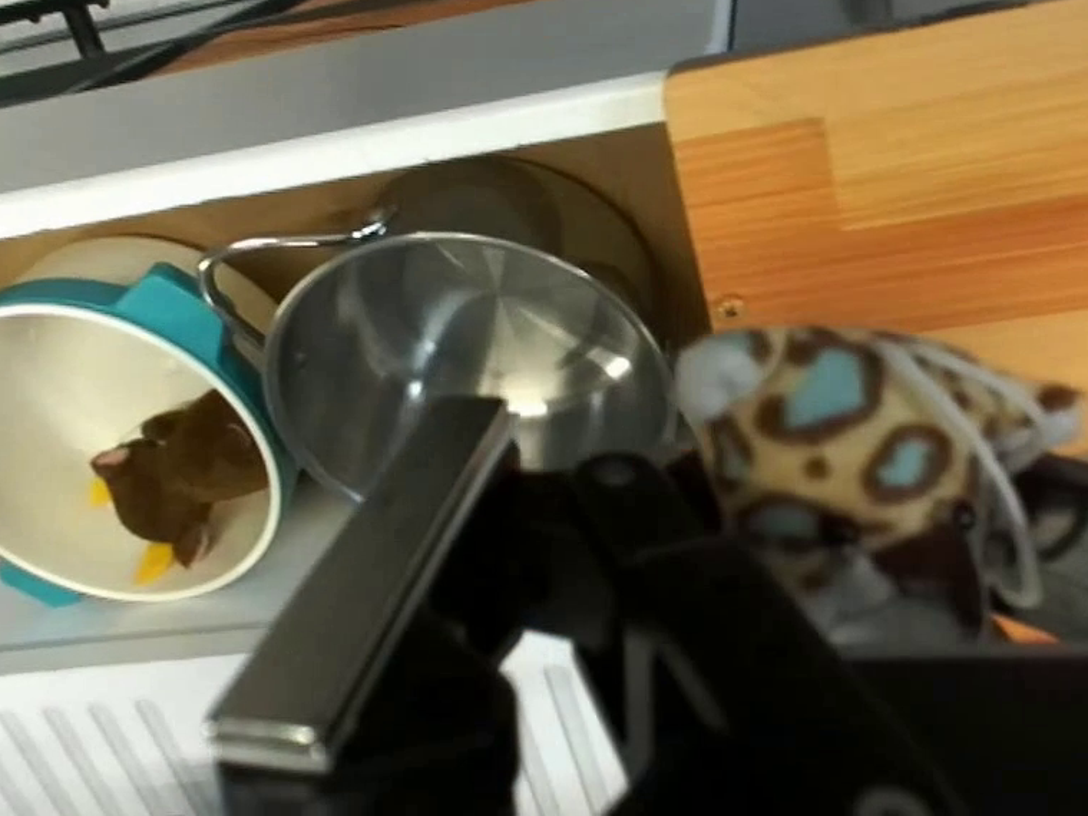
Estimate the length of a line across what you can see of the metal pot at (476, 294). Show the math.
Real size ≈ 12.9 cm
Opposite edges: (263, 354), (655, 290)
Size in the image = √((655 - 263)² + (354 - 290)²) = 397 px
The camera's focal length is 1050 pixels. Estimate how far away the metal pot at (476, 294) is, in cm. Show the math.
Depth = focal length · real size / size in the image = 1050 · 12.9 / 397 = 34.1 cm
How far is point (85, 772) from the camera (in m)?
0.391
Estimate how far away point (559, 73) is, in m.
0.311
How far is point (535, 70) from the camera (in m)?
0.321
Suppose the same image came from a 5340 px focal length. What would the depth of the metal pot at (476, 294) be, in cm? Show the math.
Depth = focal length · real size / size in the image = 5340 · 12.9 / 397 = 173.5 cm
